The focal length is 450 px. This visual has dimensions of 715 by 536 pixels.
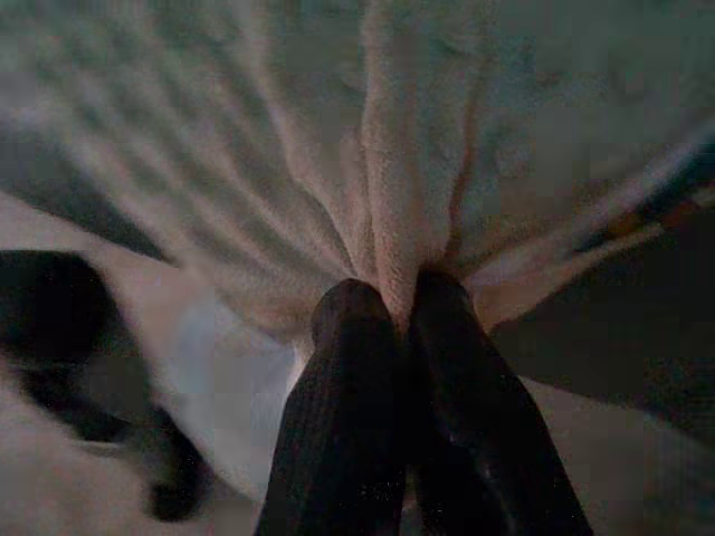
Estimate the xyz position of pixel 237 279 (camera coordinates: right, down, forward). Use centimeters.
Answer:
(-2.8, 0.4, 10.6)

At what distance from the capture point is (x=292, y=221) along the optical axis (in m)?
0.095

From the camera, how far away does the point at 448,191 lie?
0.084m

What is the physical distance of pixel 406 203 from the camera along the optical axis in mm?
78

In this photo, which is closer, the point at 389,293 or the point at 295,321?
the point at 389,293

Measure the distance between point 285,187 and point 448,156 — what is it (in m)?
0.034

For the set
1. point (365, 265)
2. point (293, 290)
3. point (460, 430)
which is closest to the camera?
point (460, 430)

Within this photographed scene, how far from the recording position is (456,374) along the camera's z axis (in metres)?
0.063

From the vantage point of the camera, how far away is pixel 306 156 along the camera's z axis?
0.298 feet

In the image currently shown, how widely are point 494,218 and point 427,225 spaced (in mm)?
16

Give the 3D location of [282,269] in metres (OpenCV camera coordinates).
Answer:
(-0.016, 0.001, 0.100)

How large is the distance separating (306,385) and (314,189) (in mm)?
41

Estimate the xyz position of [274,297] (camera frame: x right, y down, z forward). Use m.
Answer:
(-0.019, 0.008, 0.103)

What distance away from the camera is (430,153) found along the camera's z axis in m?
0.083

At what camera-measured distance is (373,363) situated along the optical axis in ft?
0.210

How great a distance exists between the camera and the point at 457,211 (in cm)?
8.5

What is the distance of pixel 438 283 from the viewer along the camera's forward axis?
0.076 metres

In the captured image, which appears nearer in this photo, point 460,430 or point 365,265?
point 460,430

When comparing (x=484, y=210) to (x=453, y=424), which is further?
(x=484, y=210)

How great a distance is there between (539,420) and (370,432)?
0.024 metres

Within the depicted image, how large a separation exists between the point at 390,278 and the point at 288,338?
39mm

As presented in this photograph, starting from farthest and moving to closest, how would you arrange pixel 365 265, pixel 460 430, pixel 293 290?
pixel 293 290 → pixel 365 265 → pixel 460 430
